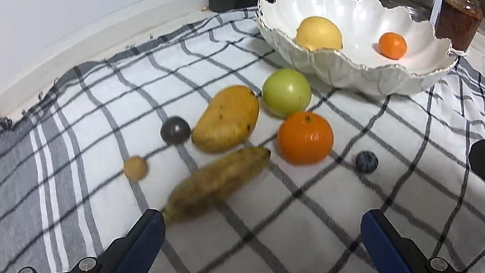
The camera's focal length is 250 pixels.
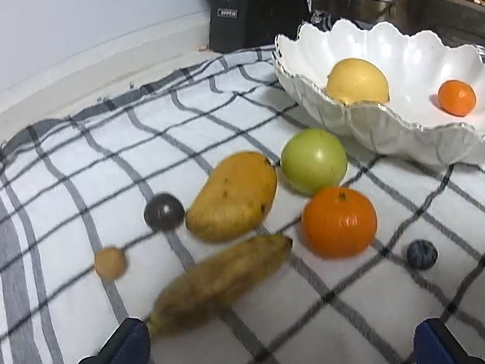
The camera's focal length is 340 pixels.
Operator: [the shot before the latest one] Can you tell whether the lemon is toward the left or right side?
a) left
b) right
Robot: b
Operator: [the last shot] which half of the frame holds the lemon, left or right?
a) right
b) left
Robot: a
